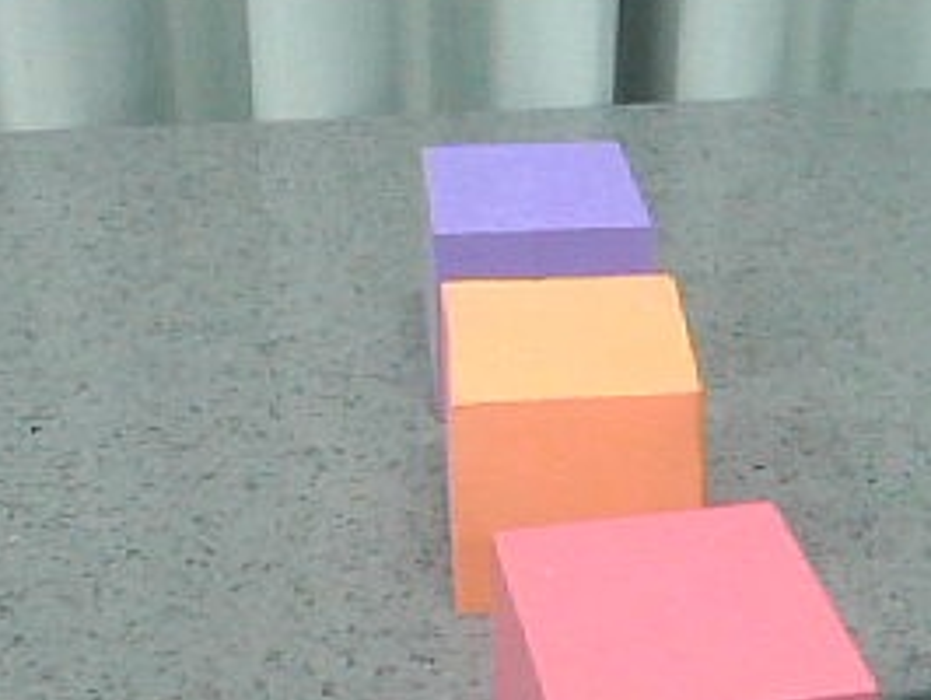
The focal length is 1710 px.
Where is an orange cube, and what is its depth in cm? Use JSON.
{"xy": [579, 400], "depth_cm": 39.2}
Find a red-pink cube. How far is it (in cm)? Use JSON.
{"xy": [687, 691], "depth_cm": 30.8}
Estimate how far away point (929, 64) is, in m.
0.759
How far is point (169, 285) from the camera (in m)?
0.567
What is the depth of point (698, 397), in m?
0.395
